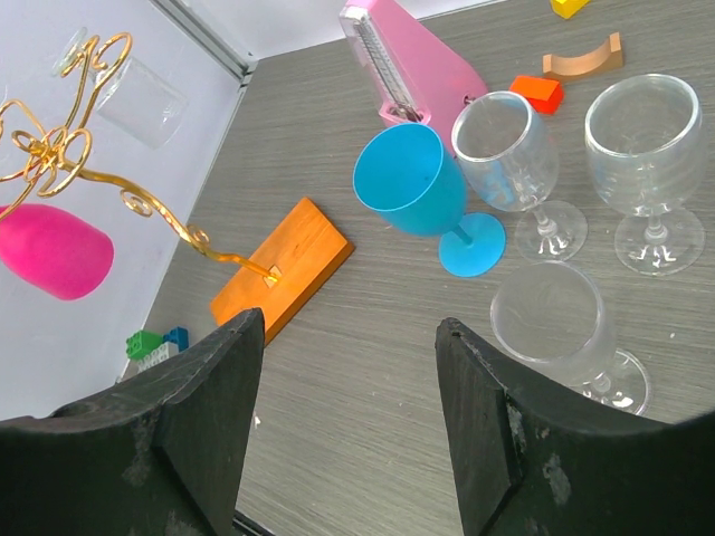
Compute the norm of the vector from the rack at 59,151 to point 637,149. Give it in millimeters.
453 mm
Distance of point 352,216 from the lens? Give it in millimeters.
631 mm
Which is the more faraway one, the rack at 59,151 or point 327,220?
point 327,220
